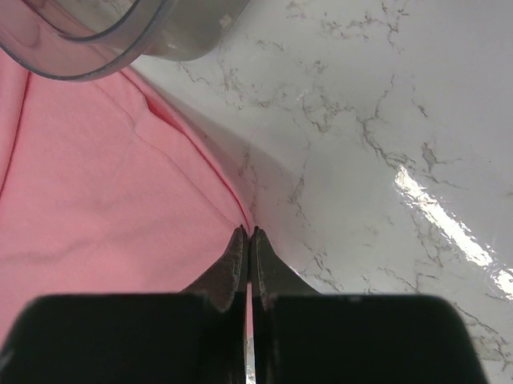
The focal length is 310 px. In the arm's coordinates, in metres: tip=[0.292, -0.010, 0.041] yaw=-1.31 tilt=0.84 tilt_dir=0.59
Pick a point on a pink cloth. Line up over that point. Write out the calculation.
Pink cloth: pixel (118, 204)
Going straight down, the gripper lands at: (269, 225)
Gap right in the image ≈ -0.103 m
Gap up in the image ≈ 0.009 m
Image right, in the arm's axes = (cos(yaw), sin(yaw)) = (cos(-1.31), sin(-1.31)) = (0.258, -0.966)
Image up, in the arm's axes = (-sin(yaw), cos(yaw)) = (0.966, 0.258)
Move = gap right × image right + gap up × image up = -0.103 × (0.258, -0.966) + 0.009 × (0.966, 0.258) = (-0.018, 0.102) m
Goal = tip + move = (0.292, -0.010) + (-0.018, 0.102) = (0.274, 0.092) m
Length of the move = √((-0.018)² + 0.102²) = 0.104 m
Lined up before moving (within 0.02 m)? 0.104 ≥ 0.02, so no
